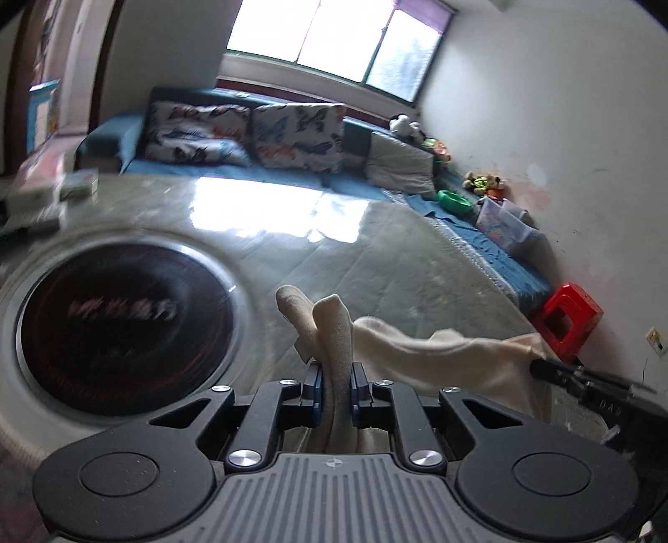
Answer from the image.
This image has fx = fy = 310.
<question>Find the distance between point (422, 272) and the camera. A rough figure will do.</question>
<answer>About 50 centimetres from the camera.</answer>
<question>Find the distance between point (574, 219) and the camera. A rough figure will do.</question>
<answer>About 155 centimetres from the camera.</answer>
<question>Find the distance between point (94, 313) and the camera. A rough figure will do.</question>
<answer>About 23 centimetres from the camera.</answer>
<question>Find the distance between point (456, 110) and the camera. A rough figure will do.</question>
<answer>About 238 centimetres from the camera.</answer>
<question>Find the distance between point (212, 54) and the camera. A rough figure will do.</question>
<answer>About 141 centimetres from the camera.</answer>
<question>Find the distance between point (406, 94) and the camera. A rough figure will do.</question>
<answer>About 274 centimetres from the camera.</answer>
